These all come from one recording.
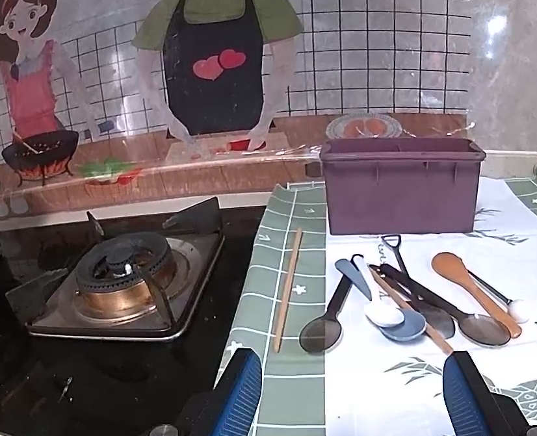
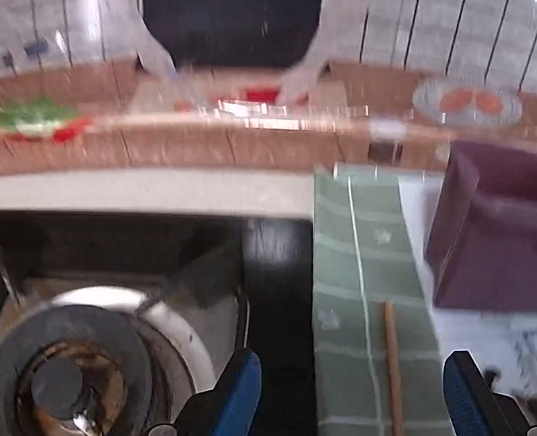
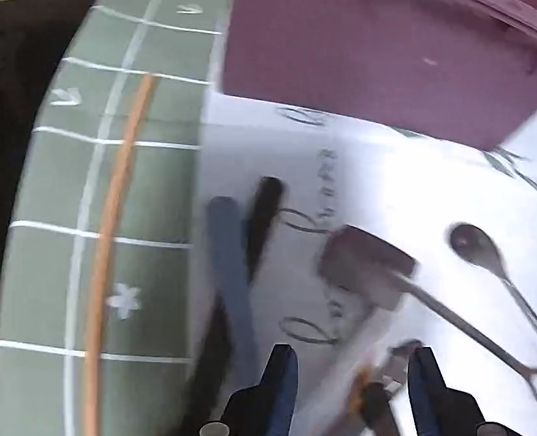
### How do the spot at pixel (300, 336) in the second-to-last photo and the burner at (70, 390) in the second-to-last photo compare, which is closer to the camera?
the burner at (70, 390) in the second-to-last photo

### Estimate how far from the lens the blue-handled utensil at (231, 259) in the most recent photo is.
16.9 cm

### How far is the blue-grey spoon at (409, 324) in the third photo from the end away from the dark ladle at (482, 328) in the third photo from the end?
6.6 cm

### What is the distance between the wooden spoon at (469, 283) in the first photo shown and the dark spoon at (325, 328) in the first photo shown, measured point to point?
15.7 cm

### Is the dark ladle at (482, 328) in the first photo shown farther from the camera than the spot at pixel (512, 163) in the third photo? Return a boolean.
true

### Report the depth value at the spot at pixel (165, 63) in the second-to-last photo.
35.1 cm

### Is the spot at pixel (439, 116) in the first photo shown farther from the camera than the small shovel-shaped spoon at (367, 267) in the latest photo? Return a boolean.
true

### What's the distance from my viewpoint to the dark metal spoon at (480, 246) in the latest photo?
19.5 cm

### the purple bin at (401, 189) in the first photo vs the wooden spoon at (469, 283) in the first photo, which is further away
the purple bin

